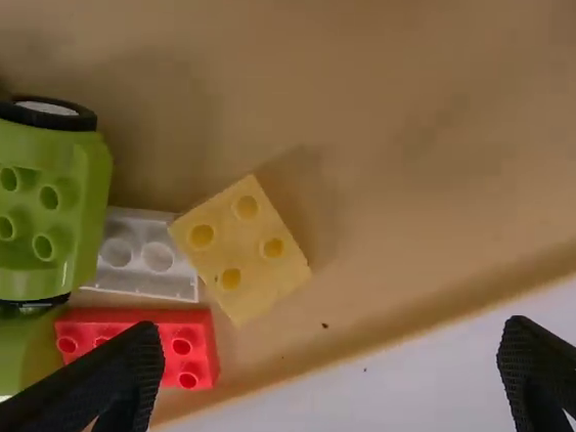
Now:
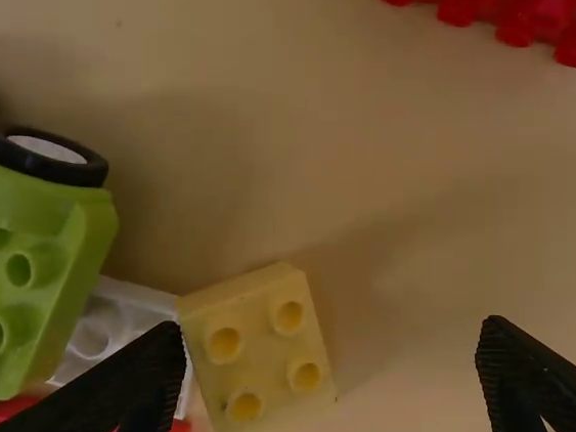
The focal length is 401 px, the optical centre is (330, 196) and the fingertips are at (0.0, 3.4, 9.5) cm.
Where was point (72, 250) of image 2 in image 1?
[81, 179]
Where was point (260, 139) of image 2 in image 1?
[213, 79]
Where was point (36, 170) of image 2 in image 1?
[40, 123]
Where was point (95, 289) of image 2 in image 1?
[110, 216]
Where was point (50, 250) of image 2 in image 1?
[68, 181]
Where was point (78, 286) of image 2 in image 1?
[93, 206]
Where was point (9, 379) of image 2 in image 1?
[64, 280]
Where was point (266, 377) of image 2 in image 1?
[241, 254]
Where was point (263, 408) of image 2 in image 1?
[243, 274]
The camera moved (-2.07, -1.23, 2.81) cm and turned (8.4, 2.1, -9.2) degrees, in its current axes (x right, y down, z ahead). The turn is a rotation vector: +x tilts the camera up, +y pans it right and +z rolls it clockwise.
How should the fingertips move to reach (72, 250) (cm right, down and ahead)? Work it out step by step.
Match in image 1: (81, 179)
Lens distortion: small
Without the rotation = (81, 179) rotated by (-8.4, -2.1, 9.2) degrees = (62, 196)
Shift in y = 196 - 250 = -54 px
Pixels from centre = 196 - 196 = 0 px
Depth = (focal length * move down - pixels from centre * move ahead) / shift = (401 * (-1.23) - 0 * 2.81) / (-54) = (-493.23 - 0) / (-54) = -493.23 / (-54) = 9.1 cm
Right of the camera = (x - centre x) * depth / focal length = (72 - 330) * 9.1 / 401 = -5.9 cm
Down from the camera = (y - centre y) * depth / focal length = (250 - 196) * 9.1 / 401 = 1.2 cm
Offset = (right, down, depth) - fingertips = (-5.9, 1.2, 9.1) - (0.0, 3.4, 9.5) = (-5.9, -2.2, -0.4) cm
Would the fingertips close on that exact spot? no
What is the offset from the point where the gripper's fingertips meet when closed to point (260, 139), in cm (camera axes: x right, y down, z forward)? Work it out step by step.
Match in image 1: (213, 79)
Lens distortion: small
Without the rotation = (213, 79) rotated by (-8.4, -2.1, 9.2) degrees = (216, 122)
Shift in x = 216 - 260 = -44 px
Pixels from centre = 216 - 330 = -114 px
Depth = (focal length * move right - pixels from centre * move ahead) / shift = (401 * (-2.07) - (-114) * 2.81) / (-44) = (-830.07 - (-320.34)) / (-44) = -509.73 / (-44) = 11.6 cm
Right of the camera = (x - centre x) * depth / focal length = (260 - 330) * 11.6 / 401 = -2.0 cm
Down from the camera = (y - centre y) * depth / focal length = (139 - 196) * 11.6 / 401 = -1.6 cm
Offset = (right, down, depth) - fingertips = (-2.0, -1.6, 11.6) - (0.0, 3.4, 9.5) = (-2.0, -5.0, 2.1) cm
Would the fingertips close on that exact spot? no
